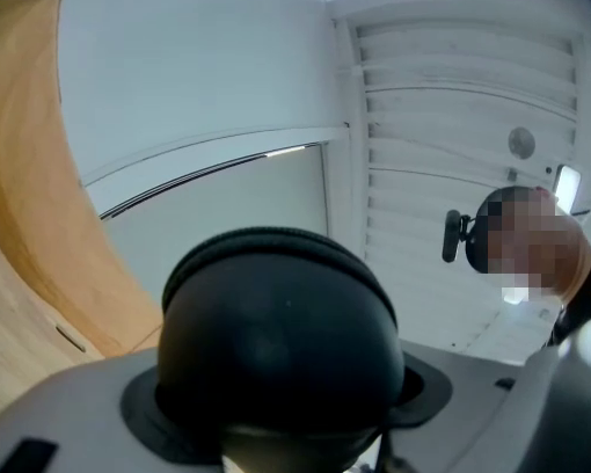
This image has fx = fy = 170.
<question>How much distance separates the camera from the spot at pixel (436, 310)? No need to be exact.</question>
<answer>Approx. 179 cm</answer>
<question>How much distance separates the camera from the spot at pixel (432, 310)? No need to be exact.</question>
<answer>Approx. 183 cm</answer>
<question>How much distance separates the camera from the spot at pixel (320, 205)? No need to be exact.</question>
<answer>Approx. 166 cm</answer>
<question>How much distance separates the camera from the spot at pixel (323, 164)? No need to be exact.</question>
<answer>Approx. 156 cm</answer>
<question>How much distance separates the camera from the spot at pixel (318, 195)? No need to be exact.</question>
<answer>Approx. 158 cm</answer>
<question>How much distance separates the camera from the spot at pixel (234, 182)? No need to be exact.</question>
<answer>Approx. 87 cm</answer>
